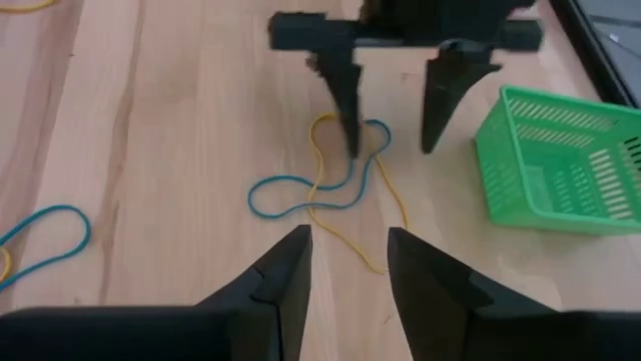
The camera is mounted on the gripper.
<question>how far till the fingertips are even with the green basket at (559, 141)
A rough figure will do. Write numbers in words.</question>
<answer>Twenty-one centimetres.</answer>
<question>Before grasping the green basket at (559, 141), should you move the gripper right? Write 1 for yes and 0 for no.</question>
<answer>1</answer>
